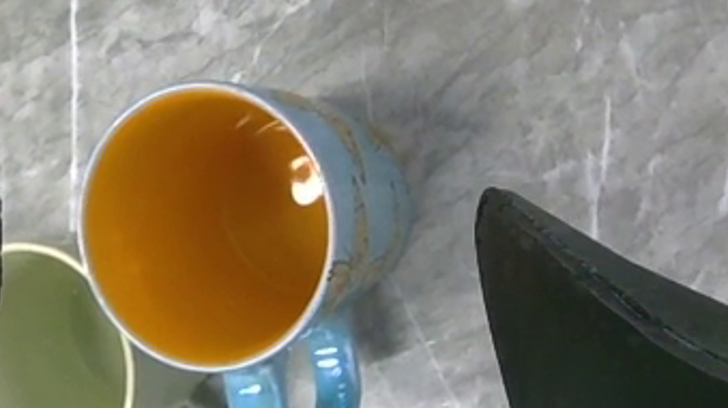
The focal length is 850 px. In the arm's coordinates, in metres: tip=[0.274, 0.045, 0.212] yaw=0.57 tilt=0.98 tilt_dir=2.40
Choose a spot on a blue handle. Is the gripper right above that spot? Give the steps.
Blue handle: at (258, 404)
Where the gripper would land: (446, 177)
Gap right in the image ≈ -0.038 m
Gap up in the image ≈ -0.066 m
Image right, in the arm's axes = (cos(yaw), sin(yaw)) = (cos(0.57), sin(0.57)) = (0.842, 0.540)
Image up, in the arm's axes = (-sin(yaw), cos(yaw)) = (-0.540, 0.842)
Move = gap right * image right + gap up * image up = -0.038 * (0.842, 0.540) + (-0.066) * (-0.540, 0.842) = (0.004, -0.076) m
Target = tip + move = (0.274, 0.045) + (0.004, -0.076) = (0.278, -0.031) m
Length of the move = sqrt(0.004^2 + (-0.076)^2) = 0.076 m
Lined up (within 0.02 m)? 0.076 >= 0.02, so no
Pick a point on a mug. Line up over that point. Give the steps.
Mug: at (243, 207)
Where the gripper would land: (446, 177)
Gap right in the image ≈ -0.083 m
Gap up in the image ≈ -0.013 m
Image right, in the arm's axes = (cos(yaw), sin(yaw)) = (cos(0.57), sin(0.57)) = (0.842, 0.540)
Image up, in the arm's axes = (-sin(yaw), cos(yaw)) = (-0.540, 0.842)
Move = gap right * image right + gap up * image up = -0.083 * (0.842, 0.540) + (-0.013) * (-0.540, 0.842) = (-0.063, -0.056) m
Target = tip + move = (0.274, 0.045) + (-0.063, -0.056) = (0.211, -0.011) m
Length of the move = sqrt((-0.063)^2 + (-0.056)^2) = 0.084 m
Lined up already (within 0.02 m)? 0.084 >= 0.02, so no
